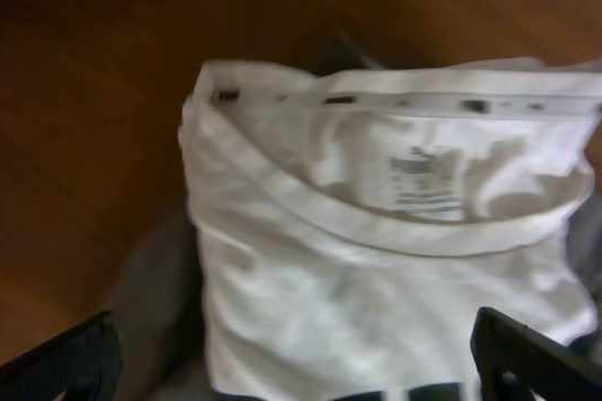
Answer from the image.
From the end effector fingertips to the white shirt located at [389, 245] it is 62 mm.
